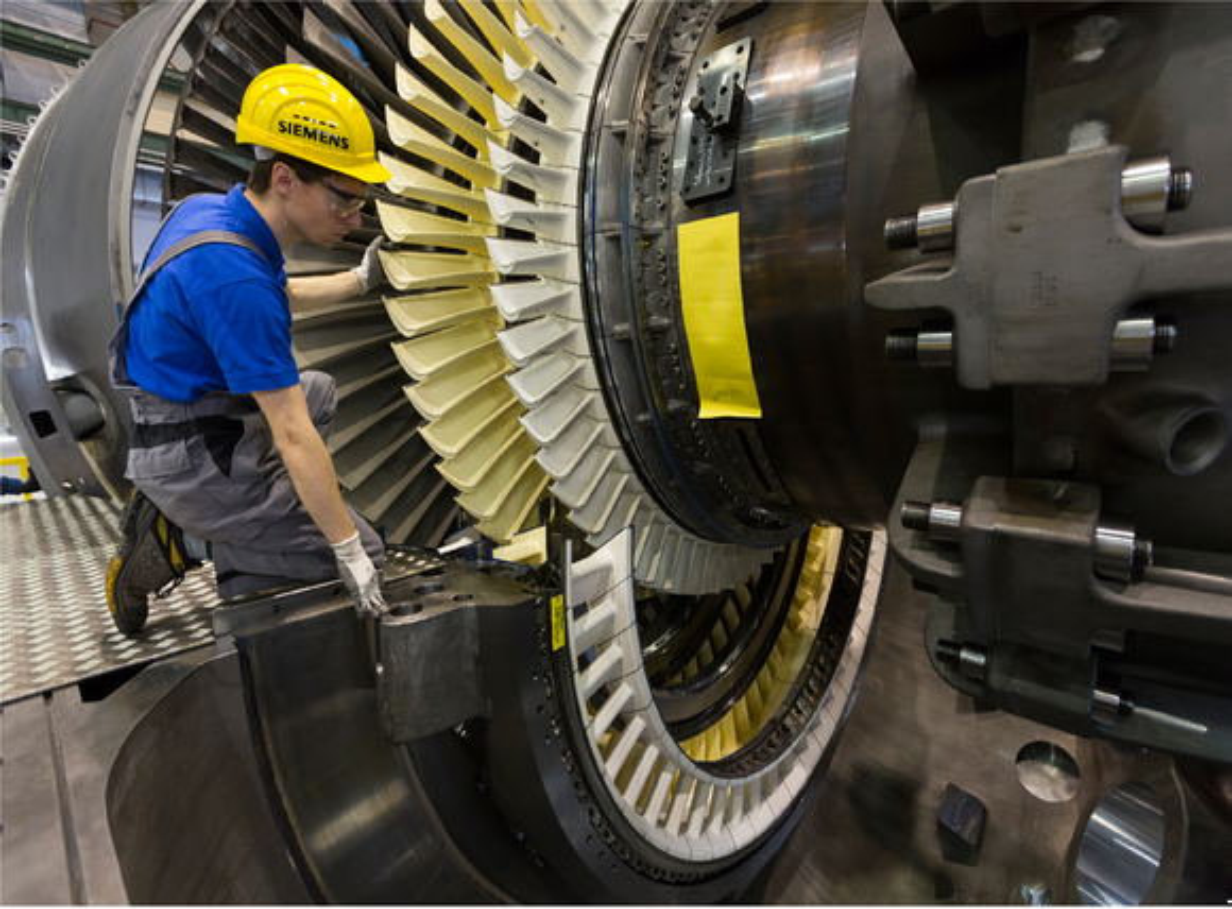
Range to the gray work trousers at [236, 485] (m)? ~1.521 metres
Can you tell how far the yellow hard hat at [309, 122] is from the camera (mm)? ~1505 millimetres
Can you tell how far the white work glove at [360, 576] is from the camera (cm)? ~141.7 centimetres
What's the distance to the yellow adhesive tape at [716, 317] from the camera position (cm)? ~152.5 centimetres
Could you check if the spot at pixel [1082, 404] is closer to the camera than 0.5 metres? No
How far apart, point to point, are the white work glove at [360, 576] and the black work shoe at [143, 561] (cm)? ~48.0 centimetres
